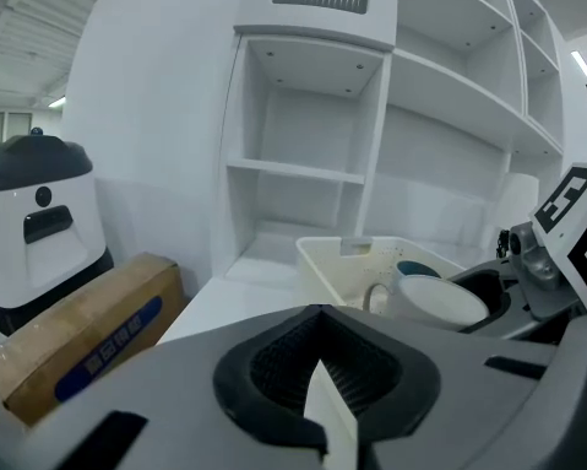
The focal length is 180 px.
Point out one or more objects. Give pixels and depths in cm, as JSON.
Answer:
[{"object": "basket", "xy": [330, 259], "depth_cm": 32.1}]

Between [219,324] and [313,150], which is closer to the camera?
[219,324]

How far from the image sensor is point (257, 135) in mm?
452

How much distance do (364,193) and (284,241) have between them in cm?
34.1

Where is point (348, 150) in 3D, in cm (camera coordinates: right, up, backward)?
(15.8, 24.7, -48.9)

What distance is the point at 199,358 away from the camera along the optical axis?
0.057m

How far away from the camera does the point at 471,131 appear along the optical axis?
0.406 metres

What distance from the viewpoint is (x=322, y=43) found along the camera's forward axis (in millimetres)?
225

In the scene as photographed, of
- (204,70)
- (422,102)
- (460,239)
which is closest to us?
(422,102)

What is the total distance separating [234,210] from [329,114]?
378 millimetres

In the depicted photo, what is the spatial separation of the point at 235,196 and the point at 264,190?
0.182 meters

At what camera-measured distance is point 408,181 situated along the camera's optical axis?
0.519m

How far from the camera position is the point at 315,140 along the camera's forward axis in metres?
0.495

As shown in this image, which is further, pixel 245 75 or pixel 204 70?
pixel 204 70

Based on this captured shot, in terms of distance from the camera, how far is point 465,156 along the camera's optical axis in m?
0.460

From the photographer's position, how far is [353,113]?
0.451 meters

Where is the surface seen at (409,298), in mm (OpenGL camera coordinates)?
(87, -51, -122)

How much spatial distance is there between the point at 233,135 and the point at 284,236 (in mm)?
351
